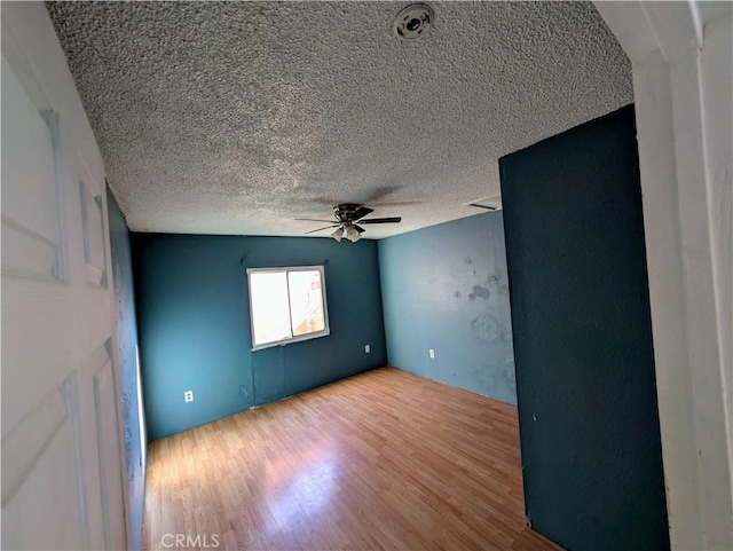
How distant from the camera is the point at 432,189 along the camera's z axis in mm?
2188

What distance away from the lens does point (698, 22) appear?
38 centimetres

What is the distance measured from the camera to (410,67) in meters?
0.88

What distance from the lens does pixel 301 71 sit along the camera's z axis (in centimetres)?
86

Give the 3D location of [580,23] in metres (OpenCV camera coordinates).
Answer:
(0.60, -0.71, 0.77)

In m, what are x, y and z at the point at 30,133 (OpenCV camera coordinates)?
(-0.47, -0.20, 0.38)

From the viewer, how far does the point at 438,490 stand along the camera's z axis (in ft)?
6.32

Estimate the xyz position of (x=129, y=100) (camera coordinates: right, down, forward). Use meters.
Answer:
(-0.80, -0.59, 0.93)

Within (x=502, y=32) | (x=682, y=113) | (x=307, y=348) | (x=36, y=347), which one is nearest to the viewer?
(x=36, y=347)

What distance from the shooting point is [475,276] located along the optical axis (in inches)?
131

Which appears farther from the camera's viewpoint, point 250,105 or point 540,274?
point 540,274

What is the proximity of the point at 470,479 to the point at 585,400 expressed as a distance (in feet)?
3.67

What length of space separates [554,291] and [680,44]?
1267mm

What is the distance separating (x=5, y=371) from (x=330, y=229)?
345 centimetres

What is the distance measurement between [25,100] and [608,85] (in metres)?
1.62

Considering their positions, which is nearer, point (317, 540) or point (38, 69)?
point (38, 69)

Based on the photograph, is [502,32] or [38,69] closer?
[38,69]

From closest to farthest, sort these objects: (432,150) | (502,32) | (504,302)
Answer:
(502,32) < (432,150) < (504,302)

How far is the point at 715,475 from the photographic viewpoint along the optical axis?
1.28 ft

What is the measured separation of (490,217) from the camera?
3129 mm

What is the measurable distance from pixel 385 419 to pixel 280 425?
113cm

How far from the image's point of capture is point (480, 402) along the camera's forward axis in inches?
124

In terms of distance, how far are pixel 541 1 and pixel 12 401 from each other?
1221 mm
